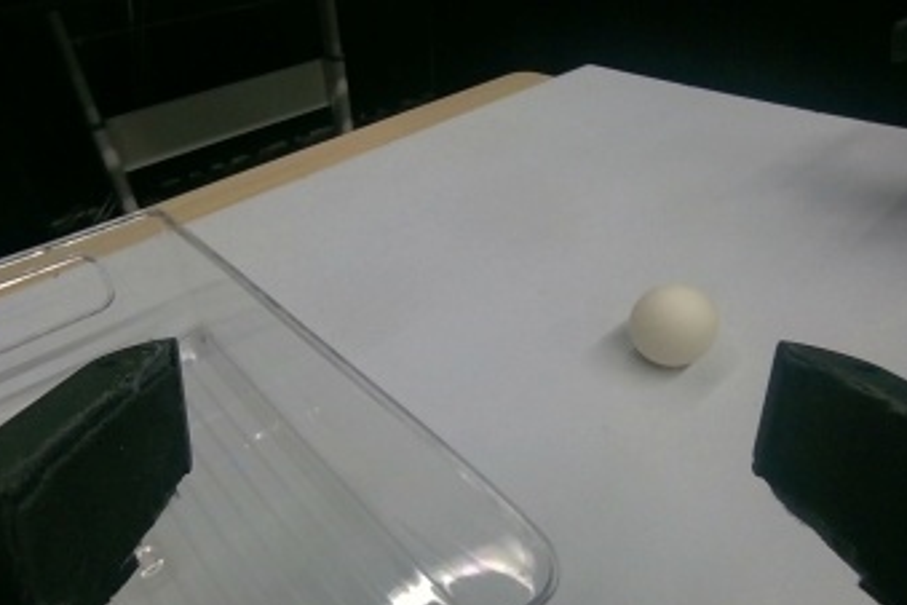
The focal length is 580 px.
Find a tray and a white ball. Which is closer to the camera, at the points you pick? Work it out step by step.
Tray: pixel (335, 536), depth ≈ 23.2 cm
White ball: pixel (672, 319), depth ≈ 27.2 cm
Comparison: 23.2 < 27.2
Closer to the camera: tray
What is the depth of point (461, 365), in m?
0.306
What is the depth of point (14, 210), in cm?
119.0
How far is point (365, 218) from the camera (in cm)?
43.3
